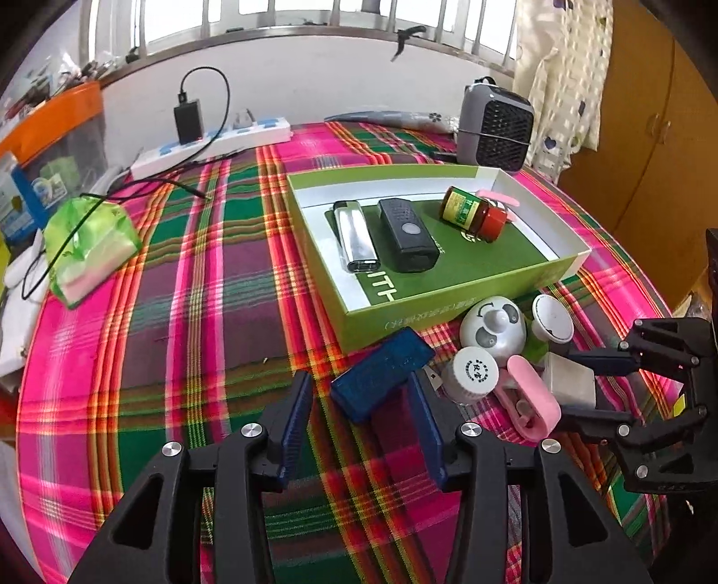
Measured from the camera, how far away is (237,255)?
0.611 ft

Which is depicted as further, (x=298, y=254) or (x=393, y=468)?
(x=298, y=254)

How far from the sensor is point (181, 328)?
145mm

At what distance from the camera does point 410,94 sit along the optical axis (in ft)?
1.773

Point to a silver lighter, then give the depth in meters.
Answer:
(354, 237), 0.188 meters

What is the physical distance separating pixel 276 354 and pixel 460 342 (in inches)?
4.14

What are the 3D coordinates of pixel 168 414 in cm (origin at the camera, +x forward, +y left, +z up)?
(11.2, 10.0, -5.7)

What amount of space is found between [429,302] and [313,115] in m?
0.588

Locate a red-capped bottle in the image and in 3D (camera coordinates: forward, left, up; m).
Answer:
(475, 213), at (0.200, -0.094, 0.074)

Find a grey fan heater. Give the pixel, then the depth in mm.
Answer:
(496,130), 269 mm

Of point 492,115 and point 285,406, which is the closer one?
point 285,406

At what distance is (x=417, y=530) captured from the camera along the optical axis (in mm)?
90

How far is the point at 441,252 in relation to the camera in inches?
7.98

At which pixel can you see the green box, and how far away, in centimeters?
(448, 296), 13.6 centimeters

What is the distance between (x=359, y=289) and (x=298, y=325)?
4.4 cm

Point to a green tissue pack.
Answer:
(90,242)

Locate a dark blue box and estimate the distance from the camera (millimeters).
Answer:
(382, 373), 126 millimeters

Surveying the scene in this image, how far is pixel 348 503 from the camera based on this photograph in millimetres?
98

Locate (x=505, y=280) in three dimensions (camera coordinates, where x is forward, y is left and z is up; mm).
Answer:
(148, -87, 15)

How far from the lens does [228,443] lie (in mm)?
69

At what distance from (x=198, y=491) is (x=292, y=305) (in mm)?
117

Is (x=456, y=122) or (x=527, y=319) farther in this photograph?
(x=456, y=122)

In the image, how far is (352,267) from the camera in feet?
0.579
